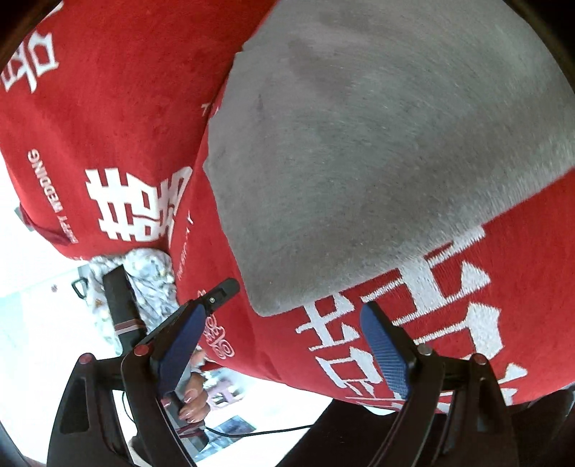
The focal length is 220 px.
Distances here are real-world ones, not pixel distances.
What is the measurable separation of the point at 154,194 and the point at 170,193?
75 millimetres

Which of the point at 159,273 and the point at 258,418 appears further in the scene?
the point at 258,418

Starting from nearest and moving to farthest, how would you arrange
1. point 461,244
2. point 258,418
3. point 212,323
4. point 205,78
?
1. point 461,244
2. point 205,78
3. point 212,323
4. point 258,418

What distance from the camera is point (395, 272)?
0.429 ft

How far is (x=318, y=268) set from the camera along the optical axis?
15.7 centimetres

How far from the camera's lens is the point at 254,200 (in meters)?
0.202

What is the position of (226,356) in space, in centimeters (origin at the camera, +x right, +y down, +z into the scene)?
(-14.3, 28.7, 50.7)

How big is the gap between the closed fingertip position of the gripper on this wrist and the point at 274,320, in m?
0.160

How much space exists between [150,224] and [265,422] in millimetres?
3010

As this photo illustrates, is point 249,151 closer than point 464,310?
No

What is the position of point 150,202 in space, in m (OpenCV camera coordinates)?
(-0.334, -0.107, 0.479)

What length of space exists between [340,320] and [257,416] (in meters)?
3.178

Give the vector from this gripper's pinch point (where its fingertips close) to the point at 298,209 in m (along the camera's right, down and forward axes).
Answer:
(0.011, -0.063, 0.036)

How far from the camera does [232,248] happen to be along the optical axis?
24.9 centimetres

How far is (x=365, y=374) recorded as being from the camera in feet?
0.570

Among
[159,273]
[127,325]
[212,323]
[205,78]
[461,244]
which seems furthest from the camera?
[159,273]

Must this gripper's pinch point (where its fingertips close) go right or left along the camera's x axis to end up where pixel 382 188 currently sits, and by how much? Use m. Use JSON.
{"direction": "right", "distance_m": 0.054}

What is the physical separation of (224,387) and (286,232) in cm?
286.7

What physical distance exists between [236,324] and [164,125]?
38.3cm

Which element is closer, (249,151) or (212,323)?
(249,151)

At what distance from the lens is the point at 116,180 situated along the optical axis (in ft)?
1.254

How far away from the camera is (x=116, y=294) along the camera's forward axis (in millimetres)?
173

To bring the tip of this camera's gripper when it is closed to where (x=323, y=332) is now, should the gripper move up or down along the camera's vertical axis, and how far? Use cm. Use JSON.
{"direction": "down", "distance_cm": 4.7}

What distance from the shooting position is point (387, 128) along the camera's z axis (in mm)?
99

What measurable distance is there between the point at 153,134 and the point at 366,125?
1.131ft

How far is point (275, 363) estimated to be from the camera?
0.337m

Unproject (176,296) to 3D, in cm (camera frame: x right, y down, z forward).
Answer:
(-40.8, 19.9, 76.9)
